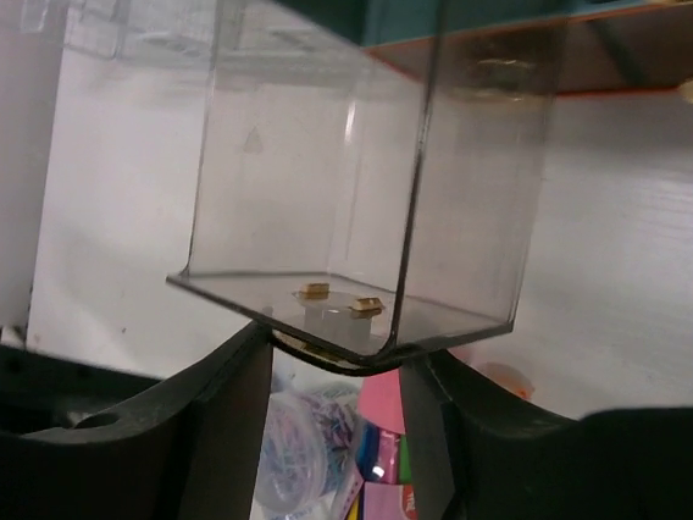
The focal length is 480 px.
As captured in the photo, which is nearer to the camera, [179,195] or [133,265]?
[179,195]

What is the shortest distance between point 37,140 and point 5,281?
227 millimetres

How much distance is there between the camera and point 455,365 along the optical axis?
0.100 meters

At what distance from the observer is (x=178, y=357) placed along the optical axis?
0.408m

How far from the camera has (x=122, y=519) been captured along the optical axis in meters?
0.058

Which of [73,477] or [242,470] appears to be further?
[242,470]

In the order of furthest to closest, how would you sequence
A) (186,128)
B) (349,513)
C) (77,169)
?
(77,169), (186,128), (349,513)

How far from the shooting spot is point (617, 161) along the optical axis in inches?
7.48

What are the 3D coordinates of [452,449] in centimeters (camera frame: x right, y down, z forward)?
(1.6, 2.9, 7.2)

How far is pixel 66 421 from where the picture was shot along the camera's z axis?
0.233m

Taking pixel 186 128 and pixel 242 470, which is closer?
pixel 242 470

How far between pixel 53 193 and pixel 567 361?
2.193 ft

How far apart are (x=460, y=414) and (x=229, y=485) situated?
0.052 m

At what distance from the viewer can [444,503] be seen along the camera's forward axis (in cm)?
7.9

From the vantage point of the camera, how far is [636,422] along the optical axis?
0.033 meters

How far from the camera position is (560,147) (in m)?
0.205

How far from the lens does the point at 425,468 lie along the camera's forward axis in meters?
0.100

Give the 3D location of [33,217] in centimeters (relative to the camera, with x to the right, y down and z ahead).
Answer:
(-49.9, -6.7, 76.9)

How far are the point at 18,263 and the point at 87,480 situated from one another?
0.875 m

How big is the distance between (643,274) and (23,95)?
2.771 feet

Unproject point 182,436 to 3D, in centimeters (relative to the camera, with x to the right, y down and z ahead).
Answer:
(-2.5, 2.7, 7.3)

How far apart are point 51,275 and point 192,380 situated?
644 millimetres

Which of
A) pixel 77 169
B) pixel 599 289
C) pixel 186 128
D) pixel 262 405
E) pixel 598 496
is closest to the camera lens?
pixel 598 496
